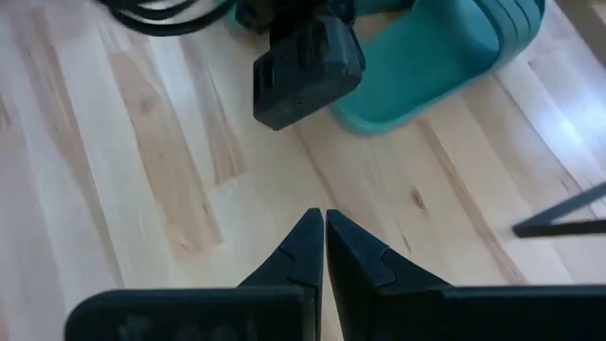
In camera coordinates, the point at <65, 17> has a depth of 329 mm.
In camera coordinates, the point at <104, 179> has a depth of 280 mm.
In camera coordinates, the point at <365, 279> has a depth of 62 mm.
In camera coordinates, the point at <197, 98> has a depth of 302 mm.
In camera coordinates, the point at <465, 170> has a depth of 292 mm.
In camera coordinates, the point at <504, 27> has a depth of 245 mm.
